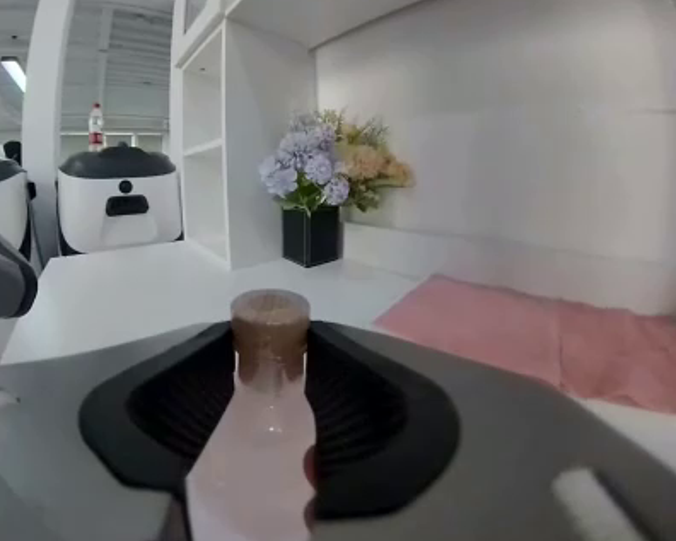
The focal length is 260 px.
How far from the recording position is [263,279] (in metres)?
0.44

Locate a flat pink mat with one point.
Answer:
(553, 343)

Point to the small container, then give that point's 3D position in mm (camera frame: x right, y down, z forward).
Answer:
(268, 360), at (-24, 34, 95)

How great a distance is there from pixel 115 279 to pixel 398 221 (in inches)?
21.17

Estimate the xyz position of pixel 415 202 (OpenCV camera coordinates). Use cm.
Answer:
(14.1, -11.6, 45.2)

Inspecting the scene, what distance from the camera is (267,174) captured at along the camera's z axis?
360 millimetres

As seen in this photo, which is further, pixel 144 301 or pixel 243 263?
pixel 243 263

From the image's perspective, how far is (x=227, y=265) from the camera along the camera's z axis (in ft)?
1.53

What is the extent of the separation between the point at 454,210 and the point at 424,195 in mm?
59

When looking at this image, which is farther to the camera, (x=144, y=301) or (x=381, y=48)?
(x=381, y=48)

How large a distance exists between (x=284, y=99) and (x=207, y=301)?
0.42 metres

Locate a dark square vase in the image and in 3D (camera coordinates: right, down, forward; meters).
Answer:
(311, 234), at (-0.048, -0.065, 0.477)

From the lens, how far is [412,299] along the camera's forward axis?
36.0 centimetres

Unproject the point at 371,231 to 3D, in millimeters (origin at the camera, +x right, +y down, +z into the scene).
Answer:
(66, -75, 508)

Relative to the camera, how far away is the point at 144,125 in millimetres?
3384

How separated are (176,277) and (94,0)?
221.5 centimetres

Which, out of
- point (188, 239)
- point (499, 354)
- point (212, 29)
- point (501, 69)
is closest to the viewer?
point (499, 354)

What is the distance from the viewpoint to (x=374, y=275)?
46.8 cm

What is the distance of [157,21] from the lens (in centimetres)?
120.2

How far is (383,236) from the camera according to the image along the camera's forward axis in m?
0.49
